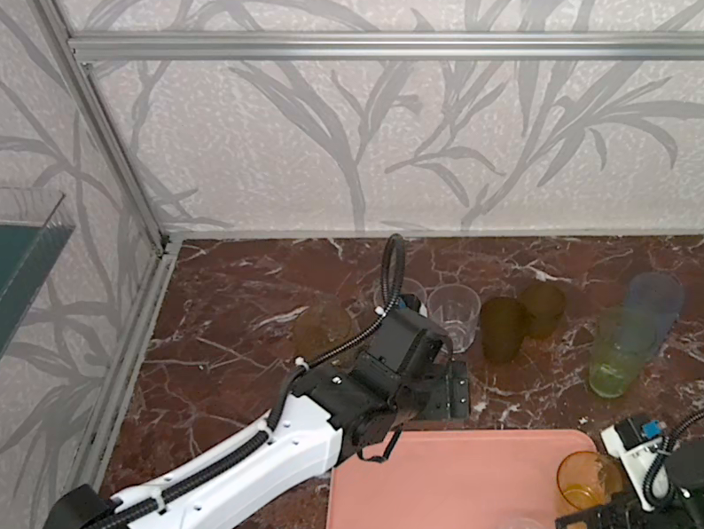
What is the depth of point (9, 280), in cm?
68.2
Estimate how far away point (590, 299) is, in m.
1.151
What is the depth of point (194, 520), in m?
0.458
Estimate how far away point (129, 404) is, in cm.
101.7
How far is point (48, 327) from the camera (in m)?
0.956
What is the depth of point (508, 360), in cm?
106.1
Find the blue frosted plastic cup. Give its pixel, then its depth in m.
(653, 303), 1.007 m
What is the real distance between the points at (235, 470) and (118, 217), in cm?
82.5
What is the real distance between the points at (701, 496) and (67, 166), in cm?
98.8
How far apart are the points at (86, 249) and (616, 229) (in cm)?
94.4
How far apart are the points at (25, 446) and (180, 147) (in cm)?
52.9
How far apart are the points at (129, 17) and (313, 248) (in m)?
0.473
